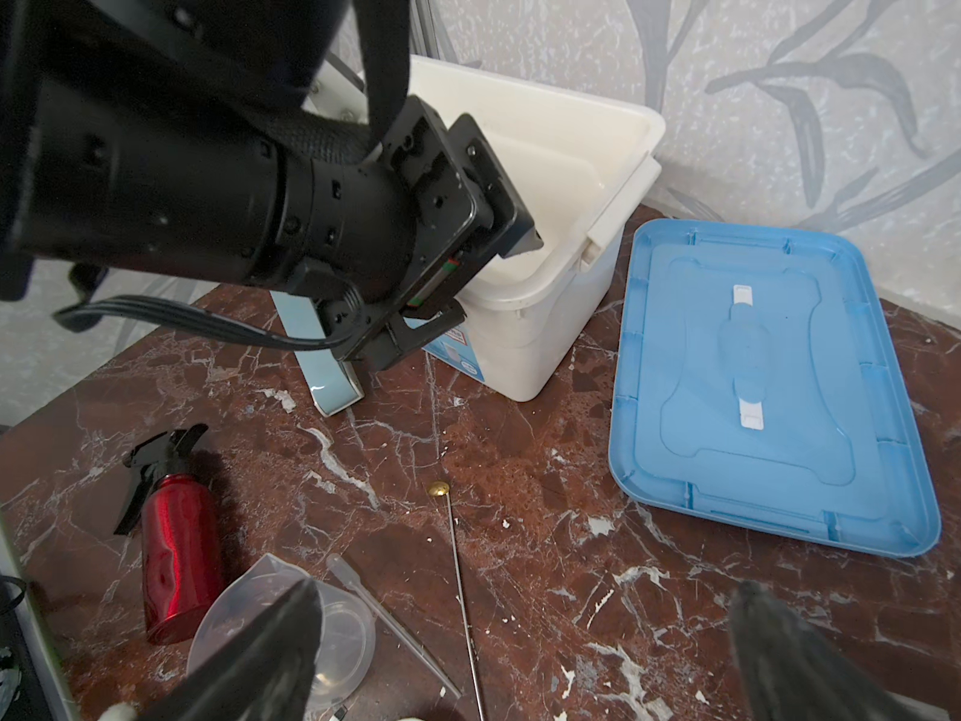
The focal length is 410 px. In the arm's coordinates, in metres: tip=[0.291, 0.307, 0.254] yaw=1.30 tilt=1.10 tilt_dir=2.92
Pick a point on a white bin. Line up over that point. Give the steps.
White bin: pixel (573, 144)
Spot straight below the gripper: (548, 657)
Error right in the image ~ 0.048 m
Error up in the image ~ 0.380 m
Image right, in the arm's axes = (cos(yaw), sin(yaw)) = (cos(1.30), sin(1.30)) = (0.267, 0.964)
Image up, in the arm's axes = (-sin(yaw), cos(yaw)) = (-0.964, 0.267)
Move = error right * image right + error up * image up = 0.048 * (0.267, 0.964) + 0.380 * (-0.964, 0.267) = (-0.354, 0.148) m
Goal = tip + move = (0.291, 0.307) + (-0.354, 0.148) = (-0.063, 0.455) m
Distance to move = sqrt((-0.354)**2 + 0.148**2) = 0.384 m
Lined up already (within 0.02 m)? 0.384 >= 0.02, so no
